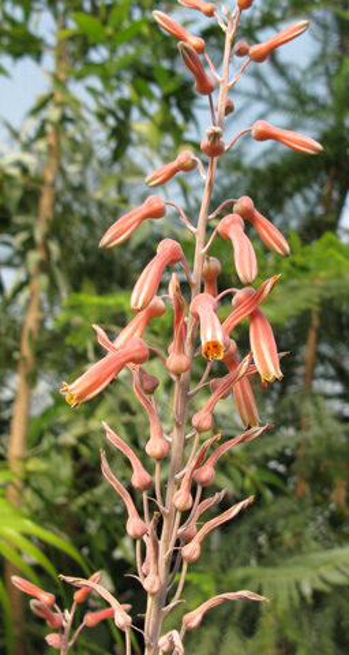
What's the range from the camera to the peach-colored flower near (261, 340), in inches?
11.7 inches
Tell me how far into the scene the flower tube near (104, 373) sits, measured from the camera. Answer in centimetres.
29.5 centimetres
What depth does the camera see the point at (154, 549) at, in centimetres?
28.6 centimetres
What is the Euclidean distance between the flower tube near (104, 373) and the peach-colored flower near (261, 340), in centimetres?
5.3 centimetres
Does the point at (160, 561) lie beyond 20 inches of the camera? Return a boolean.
false
